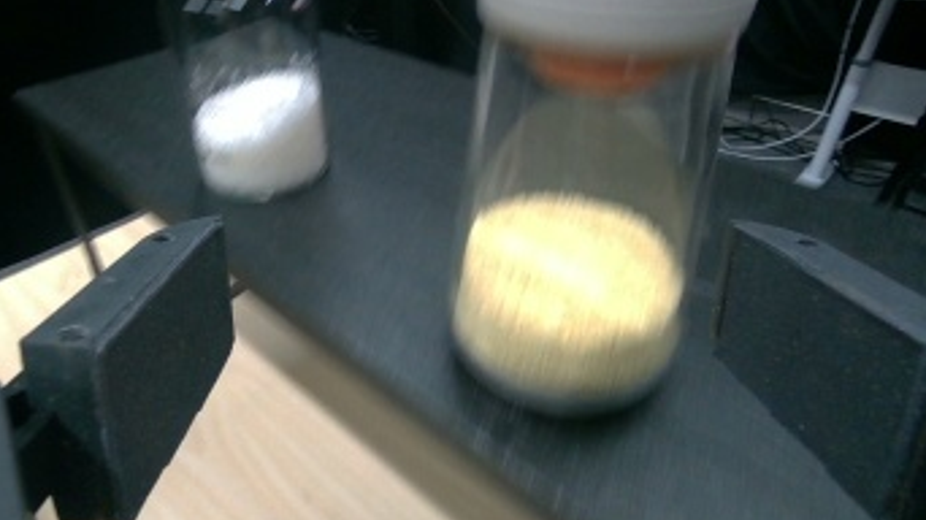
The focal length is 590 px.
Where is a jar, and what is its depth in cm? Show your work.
Location: (239, 14)
Endpoints: (177, 58), (314, 40)
Size in pixels = √((314 - 177)² + (58 - 40)²) = 138 px
Real size ≈ 5.0 cm
Depth = focal length · real size / size in pixels = 590 · 5.0 / 138 = 21.4 cm
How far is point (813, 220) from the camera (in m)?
0.219
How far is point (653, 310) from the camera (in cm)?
13.8
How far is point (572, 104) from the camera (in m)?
0.119
